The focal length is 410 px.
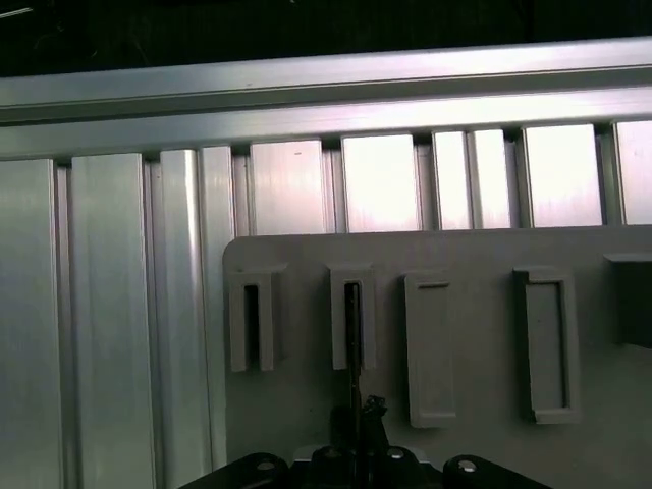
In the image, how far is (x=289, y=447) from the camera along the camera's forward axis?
0.538ft

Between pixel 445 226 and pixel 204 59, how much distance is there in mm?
978

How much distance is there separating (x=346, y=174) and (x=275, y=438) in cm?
11.4

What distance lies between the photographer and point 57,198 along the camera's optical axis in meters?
0.17

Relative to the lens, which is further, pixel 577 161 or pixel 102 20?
pixel 102 20

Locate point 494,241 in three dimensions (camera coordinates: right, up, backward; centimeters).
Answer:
(6.9, 0.3, -16.4)

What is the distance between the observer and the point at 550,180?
172 millimetres

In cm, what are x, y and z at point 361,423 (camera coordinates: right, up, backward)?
(1.3, -6.1, -14.1)

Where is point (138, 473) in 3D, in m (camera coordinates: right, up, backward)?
(-0.079, -0.095, -0.169)

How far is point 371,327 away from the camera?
5.74 inches

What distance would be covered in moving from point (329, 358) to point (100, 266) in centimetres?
10.6

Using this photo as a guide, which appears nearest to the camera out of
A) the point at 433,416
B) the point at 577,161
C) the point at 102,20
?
the point at 433,416

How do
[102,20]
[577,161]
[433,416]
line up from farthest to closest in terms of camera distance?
1. [102,20]
2. [577,161]
3. [433,416]

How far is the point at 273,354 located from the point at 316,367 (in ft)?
0.08

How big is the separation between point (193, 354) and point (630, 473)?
18.5 centimetres

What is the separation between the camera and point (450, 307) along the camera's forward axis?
163mm

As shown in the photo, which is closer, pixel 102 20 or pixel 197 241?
pixel 197 241

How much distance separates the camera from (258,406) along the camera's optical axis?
6.48 inches

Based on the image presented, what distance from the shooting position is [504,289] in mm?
164

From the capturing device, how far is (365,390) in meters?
0.16

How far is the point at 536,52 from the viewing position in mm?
174

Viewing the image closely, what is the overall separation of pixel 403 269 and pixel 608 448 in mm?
111
